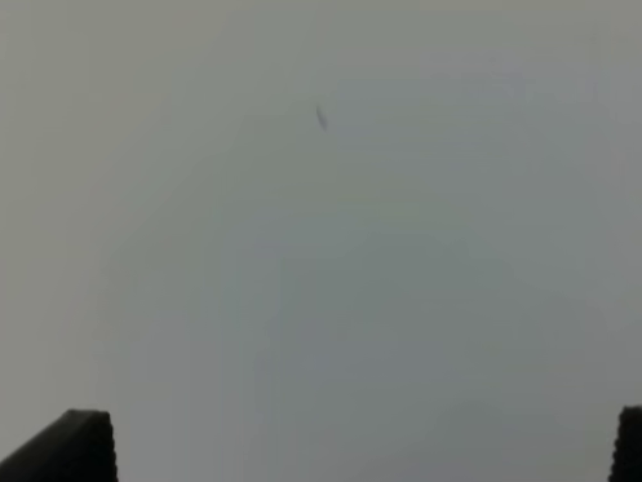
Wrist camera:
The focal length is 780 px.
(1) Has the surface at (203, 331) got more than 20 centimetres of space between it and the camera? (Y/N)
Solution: Y
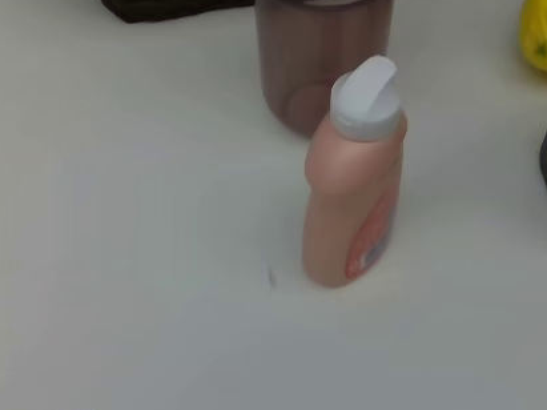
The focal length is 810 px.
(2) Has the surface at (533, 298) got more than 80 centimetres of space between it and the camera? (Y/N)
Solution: N
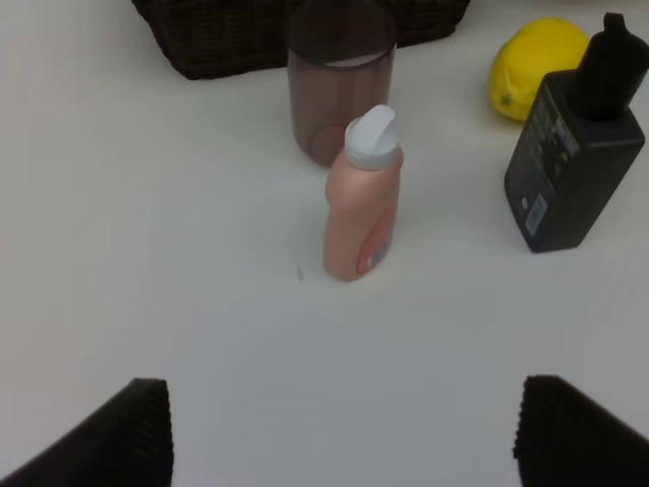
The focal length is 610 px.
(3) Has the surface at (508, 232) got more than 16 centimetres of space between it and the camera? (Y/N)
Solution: Y
